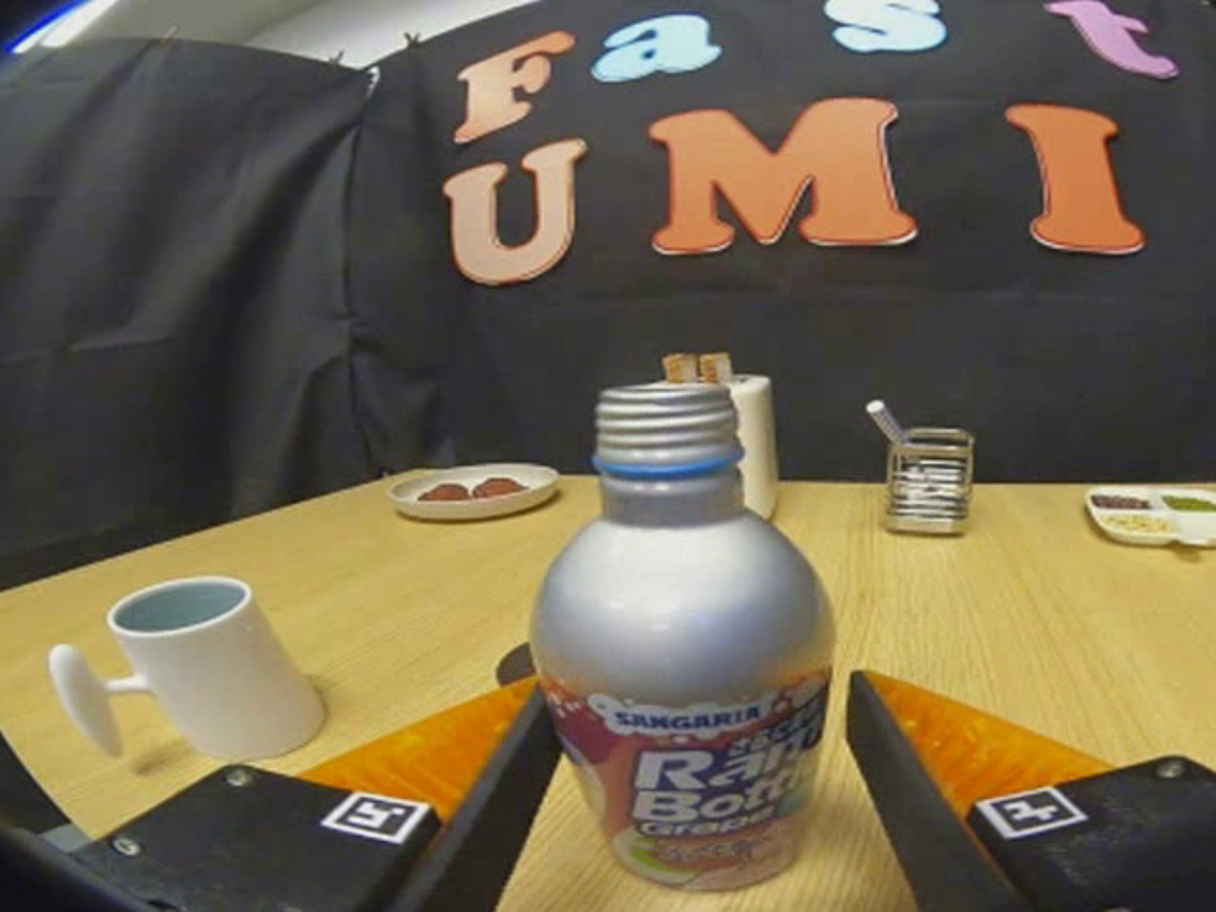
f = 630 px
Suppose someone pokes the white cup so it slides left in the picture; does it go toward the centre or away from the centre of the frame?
Away from the centre
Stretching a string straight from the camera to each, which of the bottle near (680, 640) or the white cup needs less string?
The bottle
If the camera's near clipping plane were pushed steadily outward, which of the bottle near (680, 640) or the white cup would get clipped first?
The bottle
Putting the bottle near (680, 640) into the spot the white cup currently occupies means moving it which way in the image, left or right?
Left
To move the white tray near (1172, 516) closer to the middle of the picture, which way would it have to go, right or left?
Left
